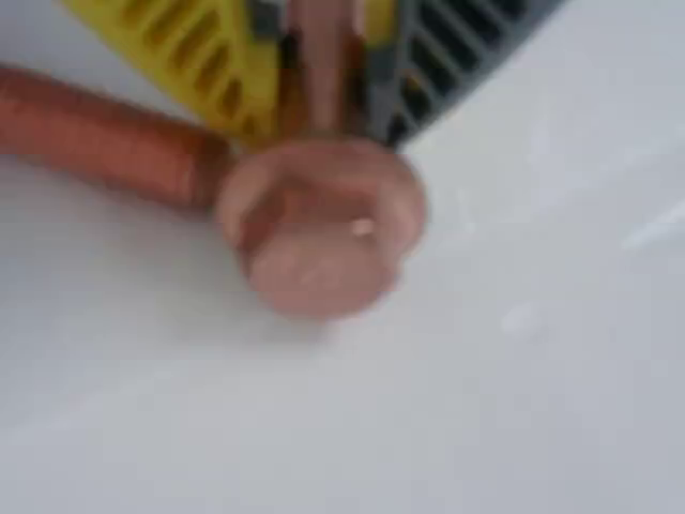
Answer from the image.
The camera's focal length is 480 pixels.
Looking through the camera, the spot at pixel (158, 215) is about 111 mm away.
